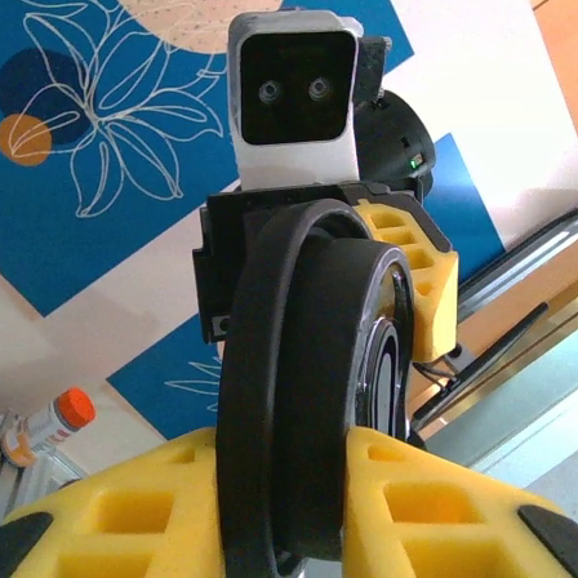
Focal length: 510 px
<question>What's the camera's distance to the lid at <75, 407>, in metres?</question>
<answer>0.642</answer>
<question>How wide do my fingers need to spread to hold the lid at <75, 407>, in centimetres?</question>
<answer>4.1</answer>
